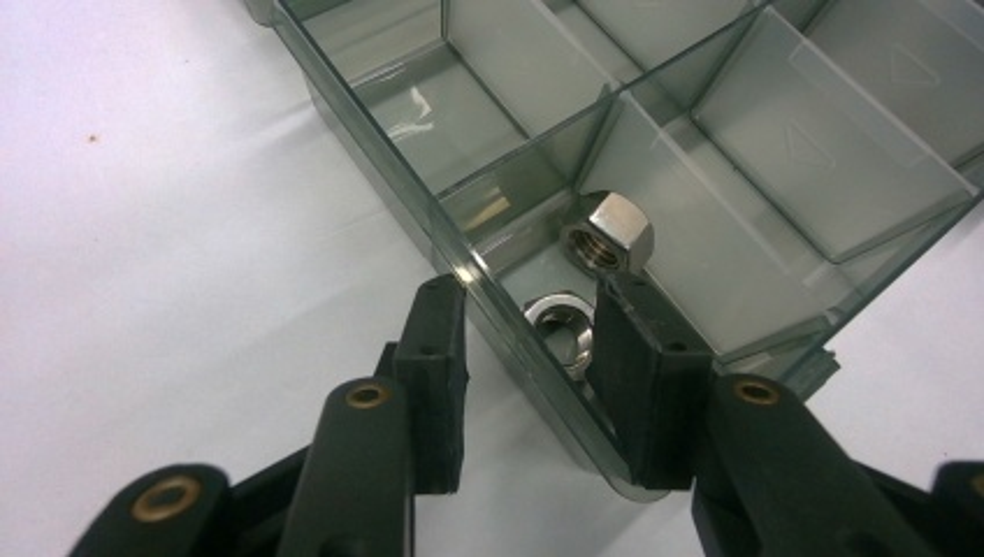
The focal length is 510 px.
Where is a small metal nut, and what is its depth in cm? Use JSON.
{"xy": [606, 230], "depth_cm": 11.8}
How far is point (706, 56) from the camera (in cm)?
12.5
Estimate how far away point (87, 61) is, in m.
0.143
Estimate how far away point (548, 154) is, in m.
0.112
